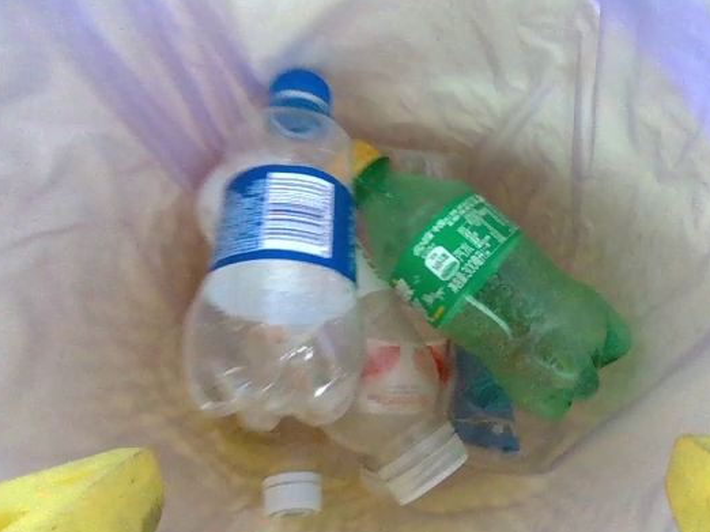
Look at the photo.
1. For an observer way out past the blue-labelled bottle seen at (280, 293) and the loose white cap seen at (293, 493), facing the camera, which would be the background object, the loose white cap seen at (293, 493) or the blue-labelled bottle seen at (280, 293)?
the blue-labelled bottle
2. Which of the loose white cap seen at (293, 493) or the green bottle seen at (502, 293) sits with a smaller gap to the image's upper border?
the green bottle
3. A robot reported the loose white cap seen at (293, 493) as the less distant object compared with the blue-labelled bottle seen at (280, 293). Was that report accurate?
no
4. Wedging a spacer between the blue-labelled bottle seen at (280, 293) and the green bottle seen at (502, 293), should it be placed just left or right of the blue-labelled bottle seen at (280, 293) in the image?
right
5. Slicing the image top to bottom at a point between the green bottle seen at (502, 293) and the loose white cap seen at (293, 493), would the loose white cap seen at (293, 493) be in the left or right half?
left
